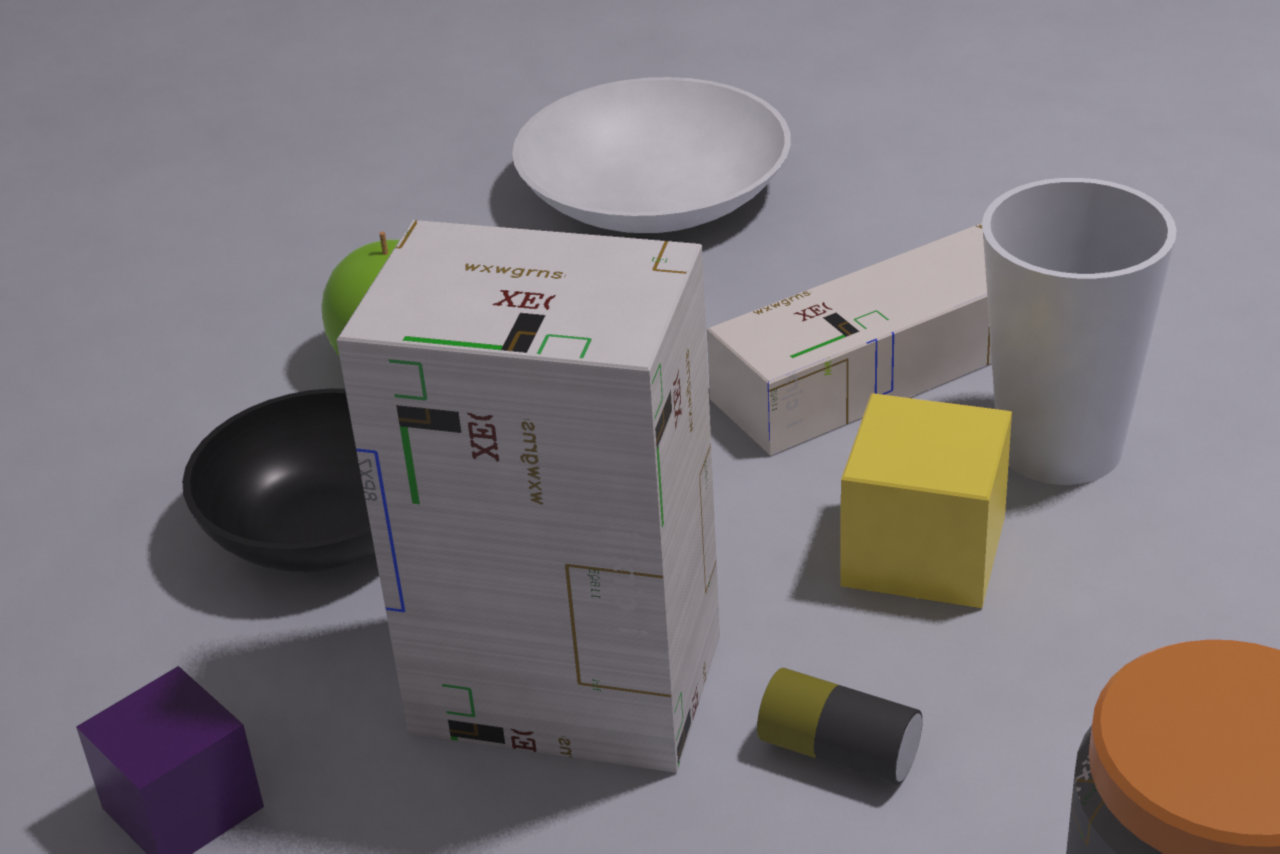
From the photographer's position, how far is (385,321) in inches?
24.04

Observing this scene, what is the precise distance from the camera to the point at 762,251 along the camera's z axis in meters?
0.944

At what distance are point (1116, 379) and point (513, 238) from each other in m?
0.253

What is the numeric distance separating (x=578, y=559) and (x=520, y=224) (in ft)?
1.212

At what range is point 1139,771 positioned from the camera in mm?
512

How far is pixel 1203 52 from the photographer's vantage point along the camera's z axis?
3.525 feet

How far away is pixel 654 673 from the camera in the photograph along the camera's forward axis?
2.161 ft

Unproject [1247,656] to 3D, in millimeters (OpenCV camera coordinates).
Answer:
(163, 62, 542)

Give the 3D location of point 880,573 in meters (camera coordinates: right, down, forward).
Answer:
(0.089, 0.054, 0.745)

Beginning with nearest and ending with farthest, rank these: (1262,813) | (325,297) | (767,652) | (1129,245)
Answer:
(1262,813) < (767,652) < (1129,245) < (325,297)

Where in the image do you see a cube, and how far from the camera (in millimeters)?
(924, 499), 718 millimeters

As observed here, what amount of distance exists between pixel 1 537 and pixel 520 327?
1.014ft

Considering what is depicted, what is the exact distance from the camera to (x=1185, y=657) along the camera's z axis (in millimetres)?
544

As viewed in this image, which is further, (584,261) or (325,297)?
(325,297)

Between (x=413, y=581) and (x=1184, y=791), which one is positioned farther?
(x=413, y=581)

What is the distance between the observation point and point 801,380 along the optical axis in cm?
80.7

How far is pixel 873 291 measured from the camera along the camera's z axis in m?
0.845

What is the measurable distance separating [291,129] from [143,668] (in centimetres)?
40.6

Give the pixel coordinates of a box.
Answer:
[540, 486]
